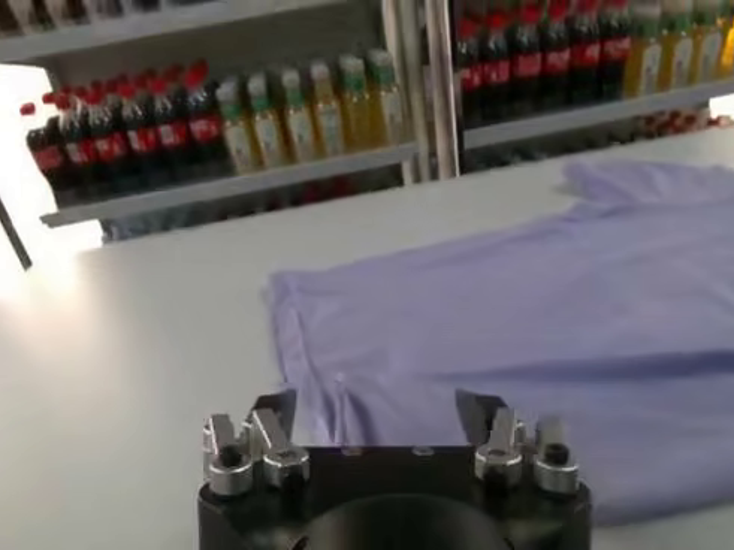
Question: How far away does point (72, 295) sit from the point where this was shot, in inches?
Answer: 20.8 in

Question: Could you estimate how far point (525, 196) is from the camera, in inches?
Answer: 23.2 in

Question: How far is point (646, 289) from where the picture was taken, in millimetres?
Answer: 394 mm

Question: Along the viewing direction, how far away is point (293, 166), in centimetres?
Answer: 114.4 cm

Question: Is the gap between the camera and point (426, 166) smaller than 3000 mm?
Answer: Yes

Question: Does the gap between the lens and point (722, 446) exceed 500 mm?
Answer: No

